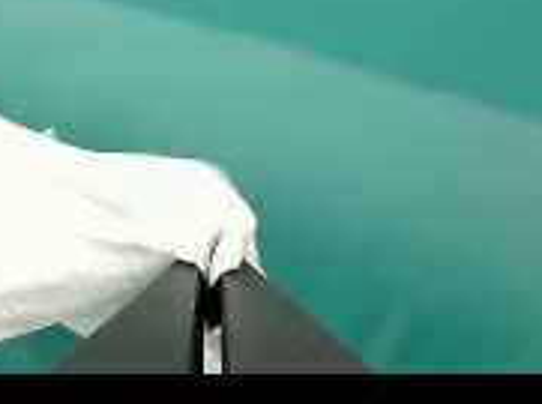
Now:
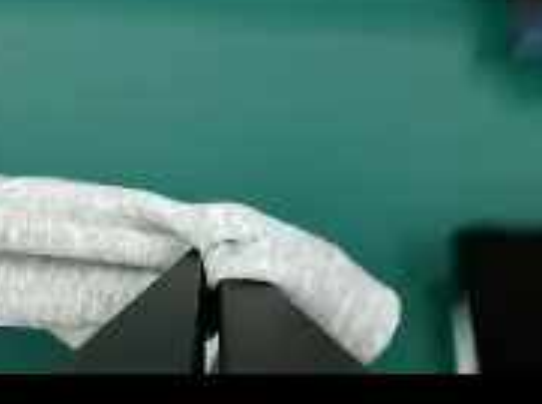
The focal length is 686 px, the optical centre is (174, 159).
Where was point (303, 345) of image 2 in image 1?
on the gripper
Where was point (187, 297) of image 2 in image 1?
on the gripper
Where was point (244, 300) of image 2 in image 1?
on the gripper
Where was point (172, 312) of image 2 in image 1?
on the gripper
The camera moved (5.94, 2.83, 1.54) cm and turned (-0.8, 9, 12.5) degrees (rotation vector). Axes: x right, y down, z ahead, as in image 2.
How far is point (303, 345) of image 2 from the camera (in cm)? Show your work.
In image 1: it moves with the camera, so can't triangulate
Depth ≈ 11.2 cm
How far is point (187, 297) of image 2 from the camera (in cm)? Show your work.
In image 1: it moves with the camera, so can't triangulate
Depth ≈ 13.7 cm
